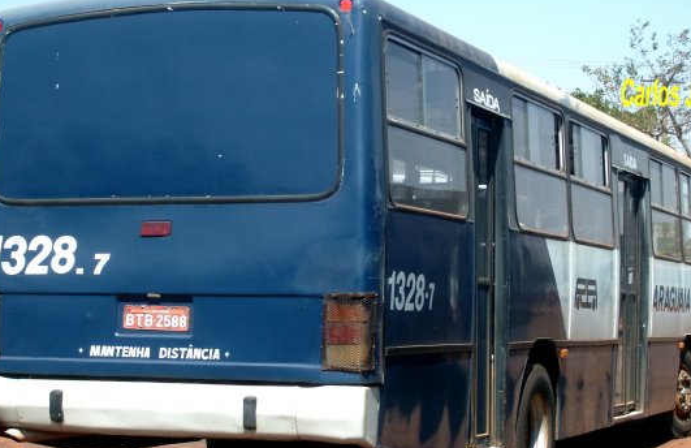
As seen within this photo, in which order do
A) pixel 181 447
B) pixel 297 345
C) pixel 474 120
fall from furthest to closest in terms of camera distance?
pixel 181 447
pixel 474 120
pixel 297 345

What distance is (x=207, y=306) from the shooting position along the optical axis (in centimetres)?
785

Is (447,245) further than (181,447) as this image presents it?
No

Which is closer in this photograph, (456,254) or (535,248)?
(456,254)

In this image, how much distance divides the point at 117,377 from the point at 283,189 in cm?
147

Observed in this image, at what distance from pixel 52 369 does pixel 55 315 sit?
32 cm

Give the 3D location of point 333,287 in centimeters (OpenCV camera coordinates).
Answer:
(-7, 35, 755)

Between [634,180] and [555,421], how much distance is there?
377 centimetres

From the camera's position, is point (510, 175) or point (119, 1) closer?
point (119, 1)

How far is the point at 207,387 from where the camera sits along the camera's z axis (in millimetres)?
7692

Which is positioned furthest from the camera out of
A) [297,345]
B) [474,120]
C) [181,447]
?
[181,447]

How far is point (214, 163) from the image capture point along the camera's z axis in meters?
7.96

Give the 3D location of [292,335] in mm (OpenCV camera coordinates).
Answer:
(-298, 622, 7597)

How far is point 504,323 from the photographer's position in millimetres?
9699

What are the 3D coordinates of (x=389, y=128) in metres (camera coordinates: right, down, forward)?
(0.26, -0.56, 7.93)

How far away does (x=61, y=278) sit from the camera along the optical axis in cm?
819

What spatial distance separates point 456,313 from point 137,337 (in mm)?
2082

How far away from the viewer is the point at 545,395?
1060 centimetres

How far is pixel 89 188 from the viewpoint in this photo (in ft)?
27.0

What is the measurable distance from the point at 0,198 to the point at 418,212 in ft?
8.55

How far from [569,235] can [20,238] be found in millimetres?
4825

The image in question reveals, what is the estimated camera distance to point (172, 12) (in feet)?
26.9

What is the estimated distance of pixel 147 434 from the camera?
25.4 ft
